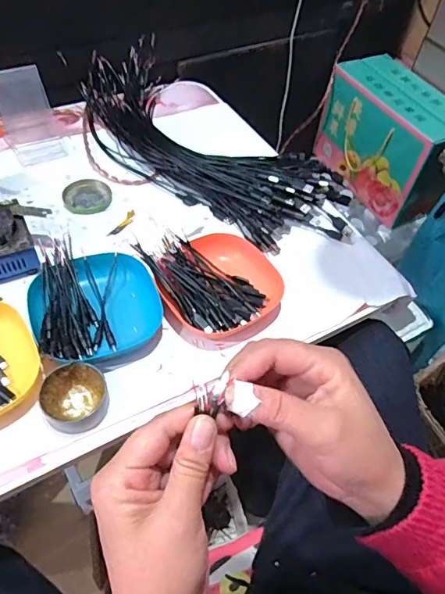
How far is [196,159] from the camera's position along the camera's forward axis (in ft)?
2.304

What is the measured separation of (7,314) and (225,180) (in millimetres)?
350

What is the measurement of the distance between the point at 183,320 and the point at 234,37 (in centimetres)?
63.8

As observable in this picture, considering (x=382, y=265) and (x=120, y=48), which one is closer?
(x=382, y=265)

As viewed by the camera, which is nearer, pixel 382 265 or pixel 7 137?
pixel 382 265

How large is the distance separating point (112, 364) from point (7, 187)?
13.41 inches

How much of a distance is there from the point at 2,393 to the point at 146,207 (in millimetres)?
317

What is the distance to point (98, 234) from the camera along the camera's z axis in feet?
2.030

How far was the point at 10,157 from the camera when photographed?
2.309 feet

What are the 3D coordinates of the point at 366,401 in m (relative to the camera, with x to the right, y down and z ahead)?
(0.088, 0.064, 0.282)

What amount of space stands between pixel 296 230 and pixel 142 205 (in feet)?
0.725

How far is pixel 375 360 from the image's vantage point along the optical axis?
55.8cm

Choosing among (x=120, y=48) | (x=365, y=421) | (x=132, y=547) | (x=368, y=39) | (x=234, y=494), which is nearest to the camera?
(x=132, y=547)

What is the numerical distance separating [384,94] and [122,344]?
2.735ft

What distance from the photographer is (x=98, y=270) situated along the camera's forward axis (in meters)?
0.554

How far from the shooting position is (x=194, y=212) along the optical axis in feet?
2.149

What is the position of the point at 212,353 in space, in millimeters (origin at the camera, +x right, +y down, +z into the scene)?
(-11, 63, 515)

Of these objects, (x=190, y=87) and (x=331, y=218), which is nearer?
(x=331, y=218)

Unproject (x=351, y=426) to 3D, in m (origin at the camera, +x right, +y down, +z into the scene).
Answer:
(0.074, 0.074, 0.263)

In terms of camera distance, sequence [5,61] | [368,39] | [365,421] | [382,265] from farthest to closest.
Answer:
1. [368,39]
2. [5,61]
3. [382,265]
4. [365,421]

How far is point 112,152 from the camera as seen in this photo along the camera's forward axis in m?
0.725

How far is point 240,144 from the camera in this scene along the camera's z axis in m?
0.780

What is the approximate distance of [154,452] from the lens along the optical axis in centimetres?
25.8
